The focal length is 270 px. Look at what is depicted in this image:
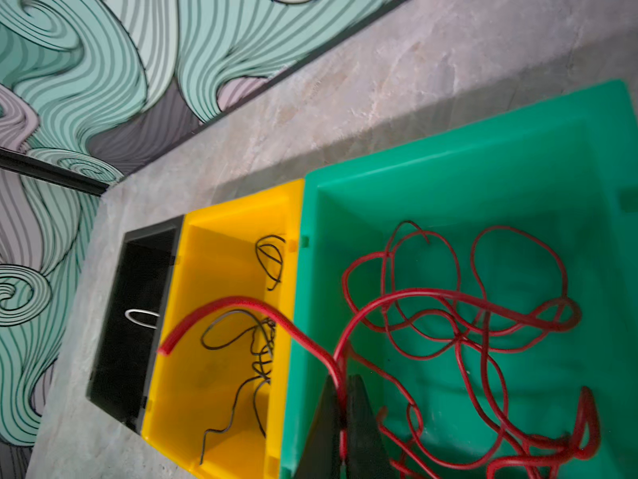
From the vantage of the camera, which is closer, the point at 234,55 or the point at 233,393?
the point at 233,393

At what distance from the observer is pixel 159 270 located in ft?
1.007

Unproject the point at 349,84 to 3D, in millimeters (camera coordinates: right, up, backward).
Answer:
(30, 137, -251)

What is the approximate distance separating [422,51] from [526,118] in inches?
6.41

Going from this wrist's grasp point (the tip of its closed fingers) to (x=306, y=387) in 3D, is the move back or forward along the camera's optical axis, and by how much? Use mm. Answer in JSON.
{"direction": "forward", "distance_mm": 18}

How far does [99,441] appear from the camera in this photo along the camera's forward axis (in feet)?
1.337

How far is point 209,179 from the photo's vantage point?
0.379m

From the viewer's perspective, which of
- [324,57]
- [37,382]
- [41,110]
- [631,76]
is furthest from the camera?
[37,382]

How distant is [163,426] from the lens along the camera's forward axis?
18.3 centimetres

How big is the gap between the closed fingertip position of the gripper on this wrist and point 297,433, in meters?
0.031

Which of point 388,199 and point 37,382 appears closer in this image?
point 388,199

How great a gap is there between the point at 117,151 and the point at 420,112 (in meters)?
0.635

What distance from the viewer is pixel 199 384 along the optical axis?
20.2 cm

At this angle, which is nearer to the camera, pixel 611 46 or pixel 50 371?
pixel 611 46

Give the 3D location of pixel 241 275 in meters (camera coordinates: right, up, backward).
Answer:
(-0.064, -0.029, -0.236)

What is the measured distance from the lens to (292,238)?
0.139 meters

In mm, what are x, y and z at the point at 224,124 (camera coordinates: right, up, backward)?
(-131, 151, -390)

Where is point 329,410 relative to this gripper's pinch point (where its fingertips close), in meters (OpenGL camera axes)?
(-0.004, 0.005, 0.019)

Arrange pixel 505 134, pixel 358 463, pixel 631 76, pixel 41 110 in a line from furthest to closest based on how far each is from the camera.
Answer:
pixel 41 110 → pixel 631 76 → pixel 505 134 → pixel 358 463

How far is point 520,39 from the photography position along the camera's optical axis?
0.530ft

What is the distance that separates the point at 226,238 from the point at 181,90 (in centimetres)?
31.1

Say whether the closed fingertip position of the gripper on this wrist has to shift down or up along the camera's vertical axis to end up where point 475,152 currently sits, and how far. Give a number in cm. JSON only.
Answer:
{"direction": "up", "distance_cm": 7.9}

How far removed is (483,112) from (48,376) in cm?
91.4

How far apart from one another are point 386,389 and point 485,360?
2.69 inches

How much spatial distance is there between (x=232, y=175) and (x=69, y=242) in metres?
0.600

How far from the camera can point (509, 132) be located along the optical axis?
0.085m

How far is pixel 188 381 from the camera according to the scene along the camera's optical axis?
0.198 meters
